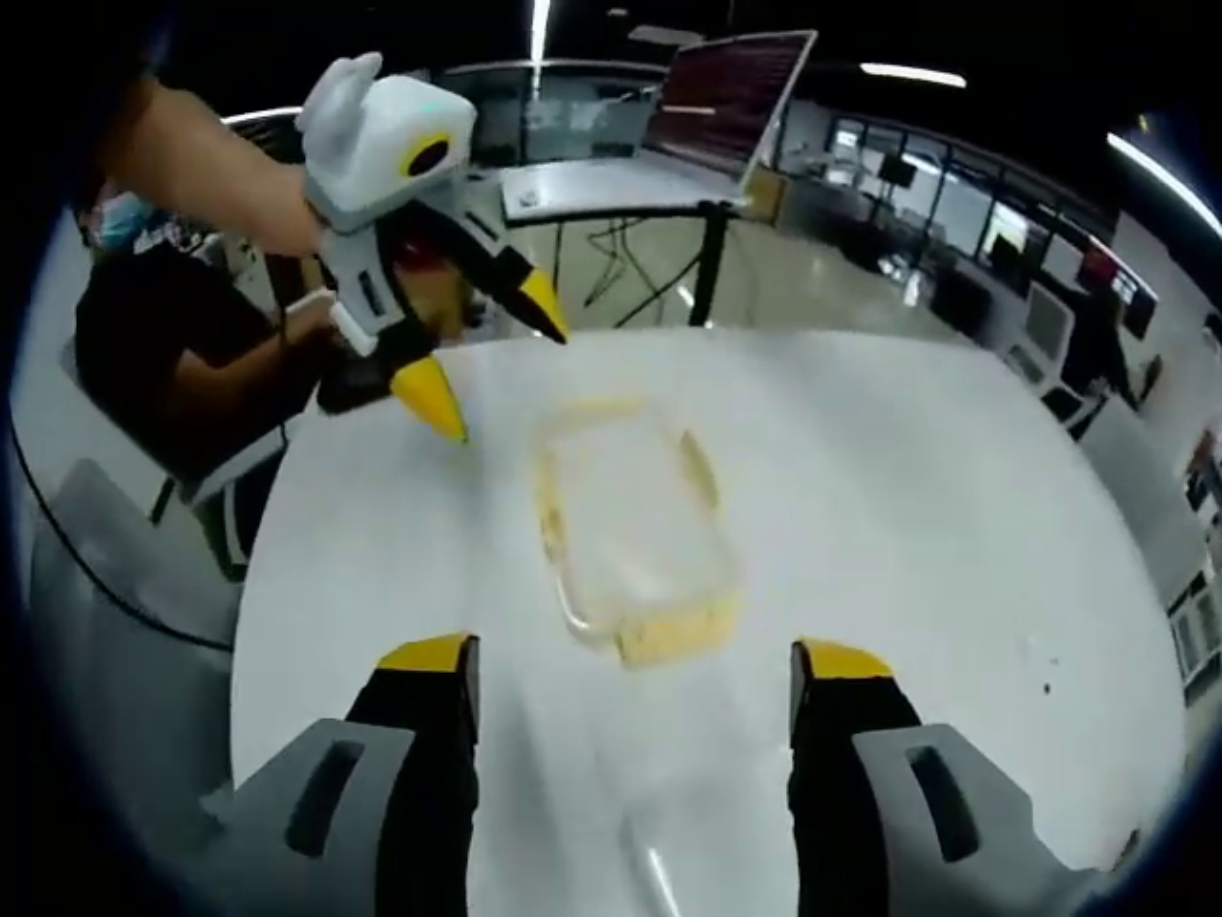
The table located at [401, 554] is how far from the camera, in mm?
221 mm
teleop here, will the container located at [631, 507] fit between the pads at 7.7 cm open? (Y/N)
N
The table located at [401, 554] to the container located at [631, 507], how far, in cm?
15.2 cm
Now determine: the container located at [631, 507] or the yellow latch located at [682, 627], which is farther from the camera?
the container
